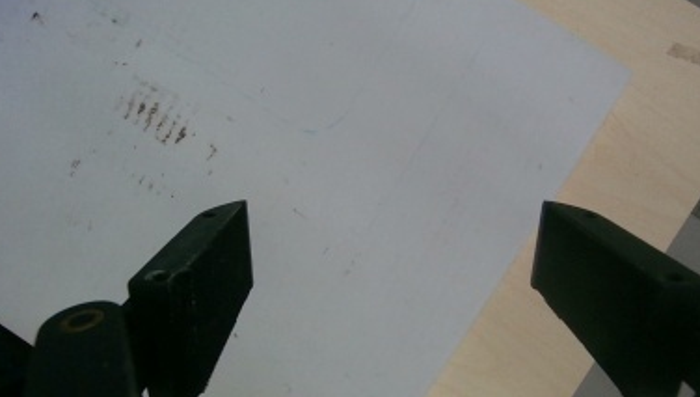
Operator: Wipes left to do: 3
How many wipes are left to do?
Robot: There are 3 wipes left to do.
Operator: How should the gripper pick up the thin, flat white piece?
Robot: Grip it gently by an edge that can be lifted, since its flat face gives the fingers nothing to hold.
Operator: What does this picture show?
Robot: It shows two dark gripper fingers above a flat white surface with brown marks, lying on light wood.
Operator: Tell me if the surface at (x=300, y=120) is beyond 75 cm from the camera. Write 1 for yes and 0 for no.
Robot: 0
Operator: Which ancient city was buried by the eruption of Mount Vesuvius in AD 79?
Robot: Pompeii was buried by that eruption.
Operator: Less than 50 cm from the camera: is that where the sheet near (x=352, y=148) is? Write 1 for yes and 0 for no.
Robot: 1
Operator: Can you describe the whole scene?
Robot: A flat white sheet with dark brown smudges and faint scratches covers most of the view. Light wood shows along its right side, with some grey beyond it. Two dark gripper fingers reach in from the lower left and lower right.
